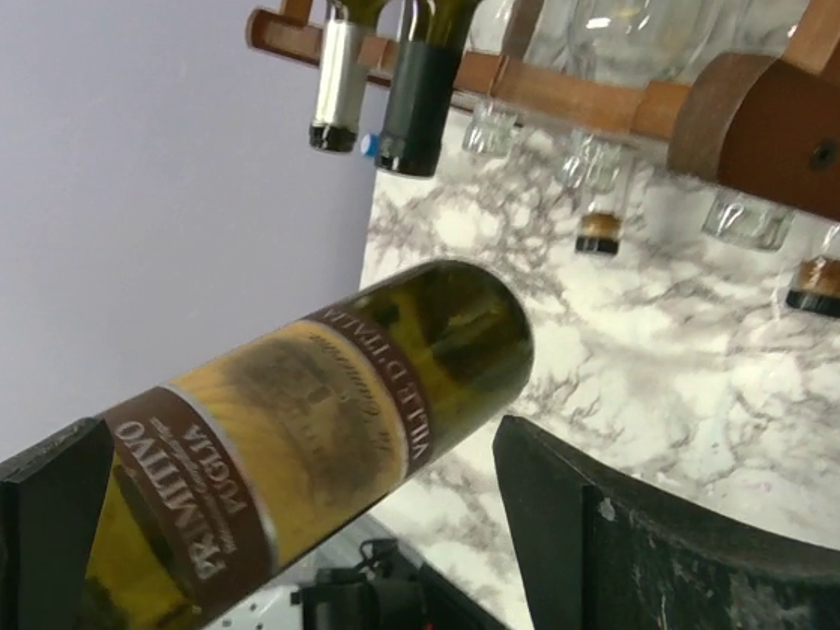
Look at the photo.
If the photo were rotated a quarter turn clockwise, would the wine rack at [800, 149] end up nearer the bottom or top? bottom
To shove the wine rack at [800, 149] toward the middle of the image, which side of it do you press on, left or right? right
